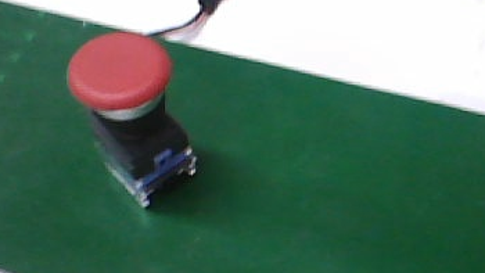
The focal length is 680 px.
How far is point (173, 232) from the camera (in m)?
0.298
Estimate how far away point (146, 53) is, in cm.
26.4
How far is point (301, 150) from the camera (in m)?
0.326
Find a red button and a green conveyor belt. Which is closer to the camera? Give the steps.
Red button: at (121, 68), depth ≈ 25.9 cm
Green conveyor belt: at (358, 233), depth ≈ 30.1 cm
Depths: 25.9 < 30.1
Answer: red button
